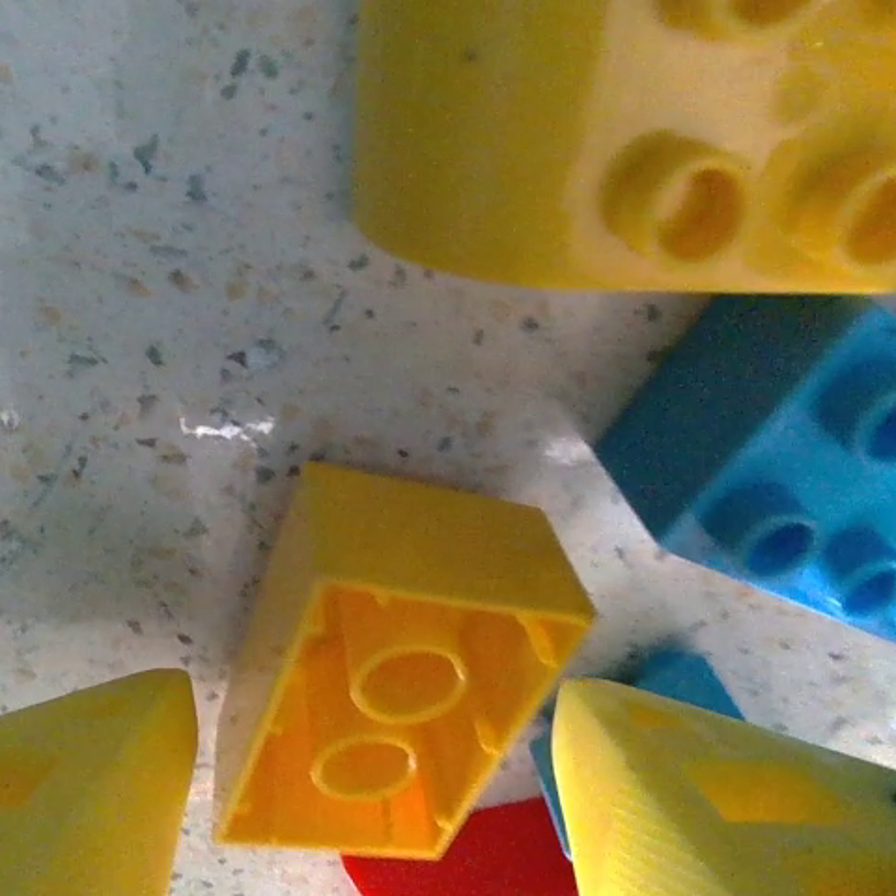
Prompt: Per the end effector's camera, does it need to go up or down to point at the bigger yellow brick at (644, 139)?
Response: up

Prompt: sideways + vertical offset from gripper axis to the blue brick at (811, 467)
(in cm)
Response: 4.5 cm to the right, then 3.7 cm up

